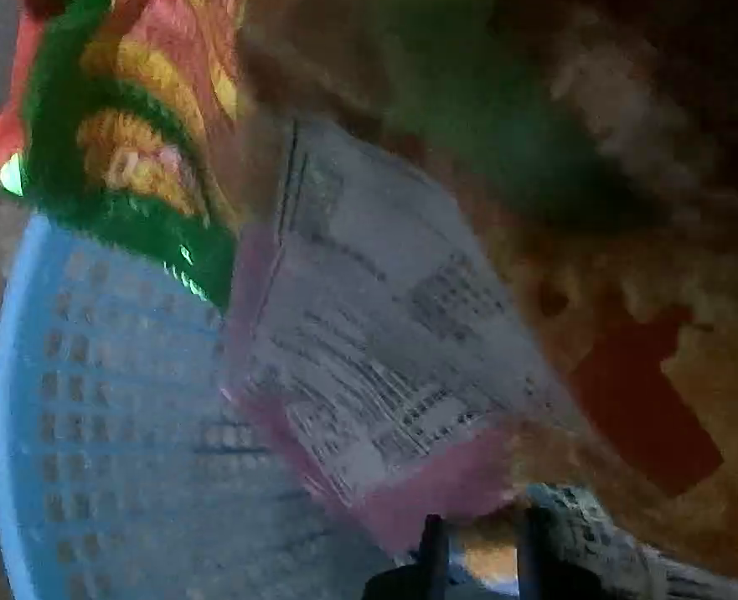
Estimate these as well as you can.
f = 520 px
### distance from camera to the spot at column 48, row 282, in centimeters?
Somewhere near 11.3 centimeters.

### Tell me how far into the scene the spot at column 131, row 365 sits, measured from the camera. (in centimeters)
Roughly 13.3 centimeters.

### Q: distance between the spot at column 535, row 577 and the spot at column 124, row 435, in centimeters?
Straight line: 11.1 centimeters.

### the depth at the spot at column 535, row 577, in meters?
0.079 meters or so.

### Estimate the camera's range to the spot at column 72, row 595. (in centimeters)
The camera is 9.5 centimeters from the spot at column 72, row 595.

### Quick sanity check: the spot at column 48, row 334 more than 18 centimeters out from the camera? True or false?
False.

